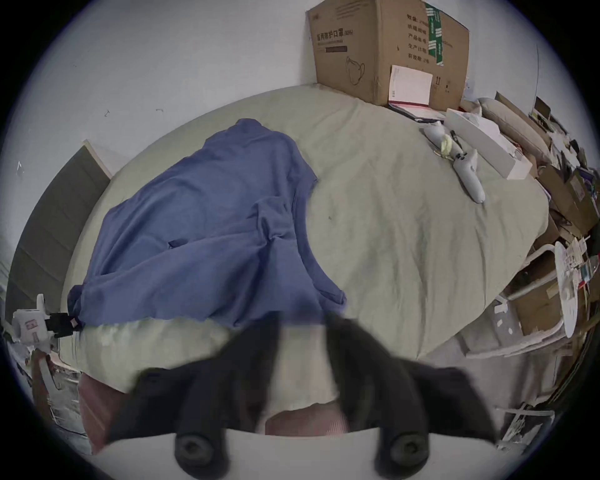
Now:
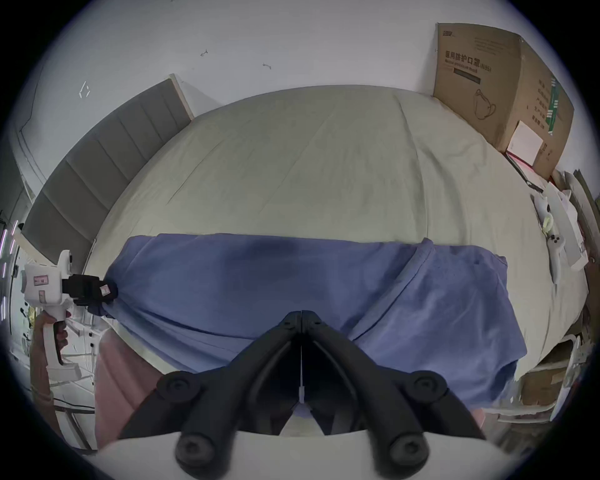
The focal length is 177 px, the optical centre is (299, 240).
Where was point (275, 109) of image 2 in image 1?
[163, 152]
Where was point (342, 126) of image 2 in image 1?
hidden
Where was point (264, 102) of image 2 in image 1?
[159, 147]
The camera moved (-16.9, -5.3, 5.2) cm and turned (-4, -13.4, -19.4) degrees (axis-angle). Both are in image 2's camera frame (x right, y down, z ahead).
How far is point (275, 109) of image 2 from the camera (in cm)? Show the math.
Same point in image 1: (163, 152)
Lens distortion: too large to triangulate
Estimated depth ≈ 50.8 cm
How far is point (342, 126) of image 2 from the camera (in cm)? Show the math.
Same point in image 1: hidden, so can't triangulate
Estimated depth ≈ 35.6 cm
